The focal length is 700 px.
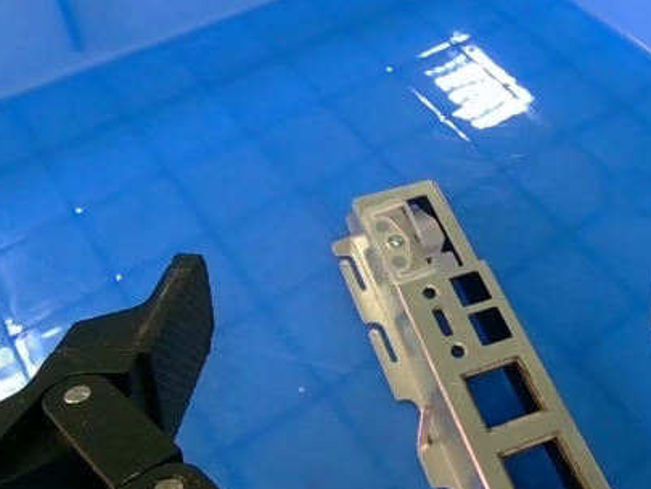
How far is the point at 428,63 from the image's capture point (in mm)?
276

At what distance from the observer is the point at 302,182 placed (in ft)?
0.79

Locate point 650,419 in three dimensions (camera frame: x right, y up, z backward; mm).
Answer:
(90, -48, -186)

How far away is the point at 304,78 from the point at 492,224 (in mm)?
97

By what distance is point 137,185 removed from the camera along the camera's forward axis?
0.800 ft

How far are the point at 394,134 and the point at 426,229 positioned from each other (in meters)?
0.07

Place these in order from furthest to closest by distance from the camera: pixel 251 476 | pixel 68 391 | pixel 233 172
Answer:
pixel 233 172 > pixel 251 476 > pixel 68 391

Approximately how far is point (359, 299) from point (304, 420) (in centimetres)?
4.0

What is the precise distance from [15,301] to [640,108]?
0.23 m

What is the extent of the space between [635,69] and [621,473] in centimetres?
16.7

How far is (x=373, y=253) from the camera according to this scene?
0.638 feet

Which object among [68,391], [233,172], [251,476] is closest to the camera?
[68,391]

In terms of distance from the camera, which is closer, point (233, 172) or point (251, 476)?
point (251, 476)

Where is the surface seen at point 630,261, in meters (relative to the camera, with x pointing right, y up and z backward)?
(0.098, -0.005, -0.217)

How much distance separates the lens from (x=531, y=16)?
0.29m

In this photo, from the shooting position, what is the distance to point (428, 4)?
0.30 meters

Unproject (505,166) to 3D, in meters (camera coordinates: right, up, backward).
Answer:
(0.064, 0.028, -0.243)

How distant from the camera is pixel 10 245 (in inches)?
9.10

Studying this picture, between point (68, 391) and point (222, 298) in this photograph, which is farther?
point (222, 298)

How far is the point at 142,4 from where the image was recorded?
0.898 feet

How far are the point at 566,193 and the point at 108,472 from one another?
18.6 centimetres

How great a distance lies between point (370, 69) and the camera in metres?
0.28

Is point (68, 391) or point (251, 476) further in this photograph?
point (251, 476)
